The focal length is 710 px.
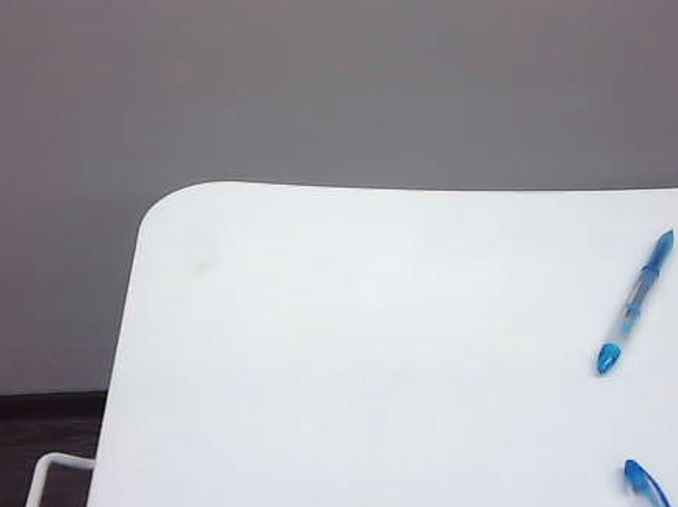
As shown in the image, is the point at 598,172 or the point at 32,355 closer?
the point at 598,172

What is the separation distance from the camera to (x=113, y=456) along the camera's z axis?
315 millimetres

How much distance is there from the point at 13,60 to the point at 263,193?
46.5 centimetres

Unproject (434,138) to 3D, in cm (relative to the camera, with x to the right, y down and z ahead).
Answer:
(11.6, -14.0, 85.7)

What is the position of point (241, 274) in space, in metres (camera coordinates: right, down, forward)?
(-0.055, 0.012, 0.408)

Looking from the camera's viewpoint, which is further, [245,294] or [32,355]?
[32,355]

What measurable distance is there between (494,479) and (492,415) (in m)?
0.035

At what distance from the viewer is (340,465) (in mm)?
313

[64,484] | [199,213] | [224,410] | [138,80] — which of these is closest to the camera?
[224,410]

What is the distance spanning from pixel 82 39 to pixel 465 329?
586 mm

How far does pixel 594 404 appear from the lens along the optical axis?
0.340 metres

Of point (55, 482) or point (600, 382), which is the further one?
point (55, 482)

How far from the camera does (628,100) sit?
2.727ft

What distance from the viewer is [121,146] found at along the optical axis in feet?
2.812

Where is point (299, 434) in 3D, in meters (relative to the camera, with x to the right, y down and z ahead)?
(-0.018, 0.083, 0.325)

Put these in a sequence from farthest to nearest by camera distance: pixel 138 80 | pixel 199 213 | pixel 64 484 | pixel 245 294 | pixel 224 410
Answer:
1. pixel 64 484
2. pixel 138 80
3. pixel 199 213
4. pixel 245 294
5. pixel 224 410

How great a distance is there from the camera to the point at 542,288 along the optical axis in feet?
1.325

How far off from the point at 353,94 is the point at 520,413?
21.76 inches

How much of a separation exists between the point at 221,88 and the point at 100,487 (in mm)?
582

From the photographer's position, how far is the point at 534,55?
791mm

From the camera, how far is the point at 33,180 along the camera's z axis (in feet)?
2.900

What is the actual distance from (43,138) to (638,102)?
69.9 centimetres

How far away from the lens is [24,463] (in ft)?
3.639
